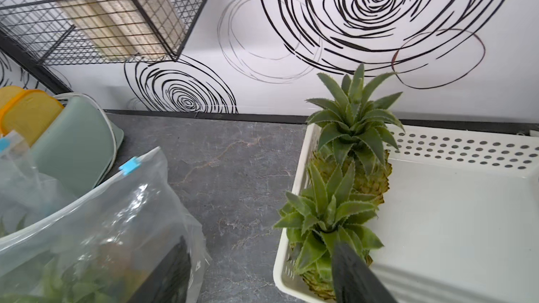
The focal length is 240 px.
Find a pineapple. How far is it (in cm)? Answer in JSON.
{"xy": [352, 119], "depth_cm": 26.1}
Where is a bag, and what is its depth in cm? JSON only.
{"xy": [54, 277], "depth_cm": 20.5}
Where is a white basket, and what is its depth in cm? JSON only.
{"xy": [481, 263], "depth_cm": 31.8}
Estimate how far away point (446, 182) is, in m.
0.385
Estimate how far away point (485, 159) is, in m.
0.364
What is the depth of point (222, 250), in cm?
42.3
